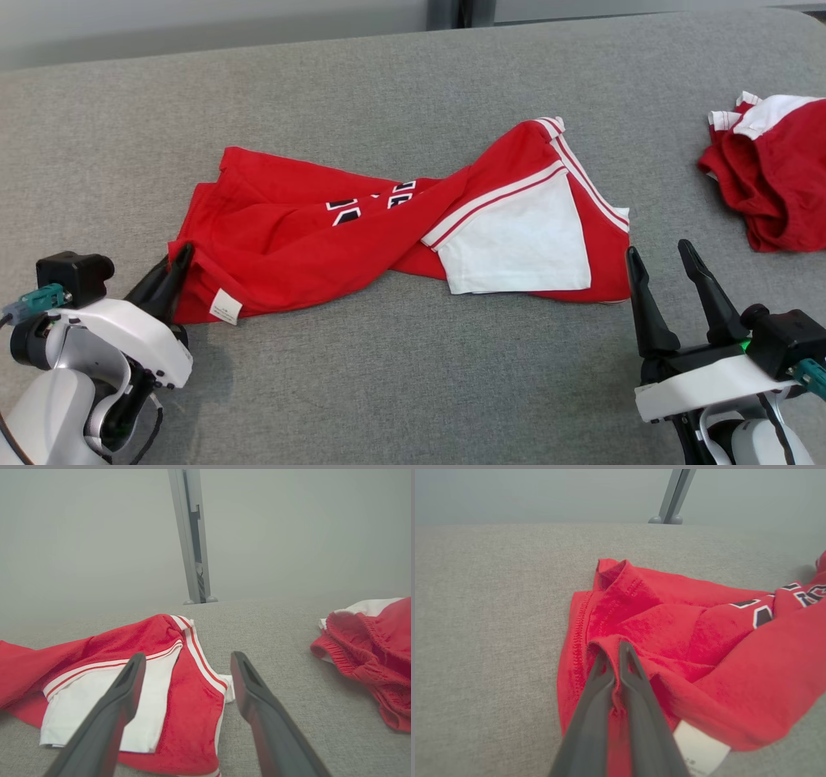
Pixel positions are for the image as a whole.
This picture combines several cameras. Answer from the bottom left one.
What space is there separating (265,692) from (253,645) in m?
0.191

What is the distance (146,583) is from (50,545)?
1.003 ft

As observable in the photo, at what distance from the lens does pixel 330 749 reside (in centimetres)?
15.6

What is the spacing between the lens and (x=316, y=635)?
0.277 m

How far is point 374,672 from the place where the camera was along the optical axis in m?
0.173

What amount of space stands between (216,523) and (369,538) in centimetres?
41.9

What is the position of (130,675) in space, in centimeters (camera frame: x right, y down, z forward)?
(-3.1, 2.2, 8.4)

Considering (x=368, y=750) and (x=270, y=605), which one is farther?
(x=270, y=605)

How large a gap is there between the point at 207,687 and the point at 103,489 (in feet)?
2.005

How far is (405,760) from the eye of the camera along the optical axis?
147 millimetres

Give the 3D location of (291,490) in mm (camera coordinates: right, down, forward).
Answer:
(210, -329, 565)

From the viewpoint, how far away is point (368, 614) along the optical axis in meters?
0.244

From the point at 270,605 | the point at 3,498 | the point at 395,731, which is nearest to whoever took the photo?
the point at 395,731

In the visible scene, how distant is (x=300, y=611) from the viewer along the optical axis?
339mm

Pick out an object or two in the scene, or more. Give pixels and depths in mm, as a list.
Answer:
- grey post (192, 533): 625 mm

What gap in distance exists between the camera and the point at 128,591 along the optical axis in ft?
2.281

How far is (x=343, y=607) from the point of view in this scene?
342mm

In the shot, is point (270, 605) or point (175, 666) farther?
point (270, 605)
